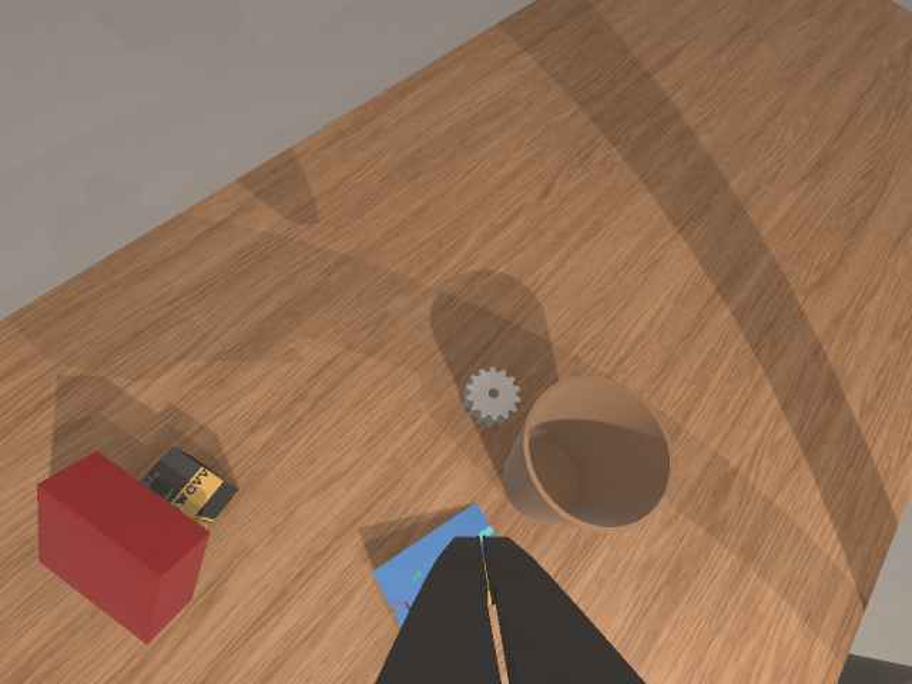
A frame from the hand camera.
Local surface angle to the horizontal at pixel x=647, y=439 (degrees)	83
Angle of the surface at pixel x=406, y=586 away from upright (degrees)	72
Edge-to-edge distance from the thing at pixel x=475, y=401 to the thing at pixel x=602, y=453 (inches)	0.7
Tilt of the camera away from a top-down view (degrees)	26
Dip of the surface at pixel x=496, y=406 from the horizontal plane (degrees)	1
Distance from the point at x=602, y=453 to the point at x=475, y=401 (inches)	4.0
